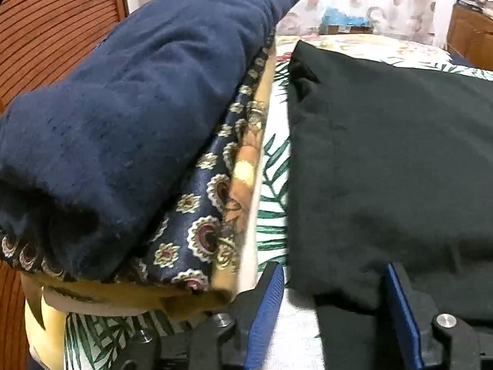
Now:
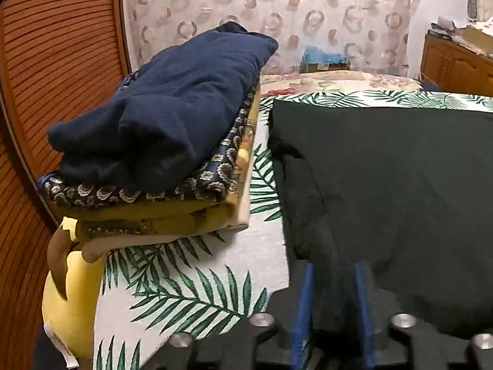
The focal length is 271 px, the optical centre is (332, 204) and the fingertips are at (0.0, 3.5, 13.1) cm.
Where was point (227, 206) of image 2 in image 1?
[215, 292]
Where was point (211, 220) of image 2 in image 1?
[190, 308]
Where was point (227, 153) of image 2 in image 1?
[208, 189]
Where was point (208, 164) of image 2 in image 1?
[168, 223]
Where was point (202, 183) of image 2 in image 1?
[158, 276]
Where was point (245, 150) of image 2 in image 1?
[248, 163]
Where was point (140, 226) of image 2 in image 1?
[90, 296]
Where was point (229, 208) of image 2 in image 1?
[220, 294]
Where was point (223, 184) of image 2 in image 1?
[201, 270]
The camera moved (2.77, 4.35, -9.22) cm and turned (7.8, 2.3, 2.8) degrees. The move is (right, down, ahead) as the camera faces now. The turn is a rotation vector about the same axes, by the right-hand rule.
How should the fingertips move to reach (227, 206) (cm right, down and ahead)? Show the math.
In image 1: (215, 292)
Lens distortion: large, but it mostly cancels out here
Corrected for the turn = (215, 292) rotated by (-7.8, -2.3, -2.8) degrees = (200, 344)
Parallax in y = 344 − 206 = 138 px
Pixels from centre = 344 − 204 = 140 px
Depth = (focal length × move down − pixels from centre × move ahead) / parallax = (271 × 4.35 − 140 × (-9.22)) / 138 = (1178.85 − (-1290.8)) / 138 = 2469.65 / 138 = 17.9 cm
Right of the camera ≈ -7.3 cm
Down from the camera ≈ 0.1 cm
From the fingertips = (right, down, depth) − fingertips = (-7.3, 0.1, 17.9) − (0.0, 3.5, 13.1) = (-7.3, -3.4, 4.8) cm
Would closing now pinch that exact spot? no
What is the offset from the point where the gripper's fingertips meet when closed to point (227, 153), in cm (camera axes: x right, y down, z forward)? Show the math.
In image 1: (208, 189)
Lens distortion: small
Corrected for the turn = (208, 189) rotated by (-7.8, -2.3, -2.8) degrees = (194, 233)
Parallax in y = 233 − 153 = 80 px
Pixels from centre = 233 − 204 = 29 px
Depth = (focal length × move down − pixels from centre × move ahead) / parallax = (271 × 4.35 − 29 × (-9.22)) / 80 = (1178.85 − (-267.38)) / 80 = 1446.23 / 80 = 18.1 cm
Right of the camera ≈ -7.5 cm
Down from the camera ≈ -3.7 cm
From the fingertips = (right, down, depth) − fingertips = (-7.5, -3.7, 18.1) − (0.0, 3.5, 13.1) = (-7.5, -7.2, 5.0) cm
Would closing now pinch that exact spot? no
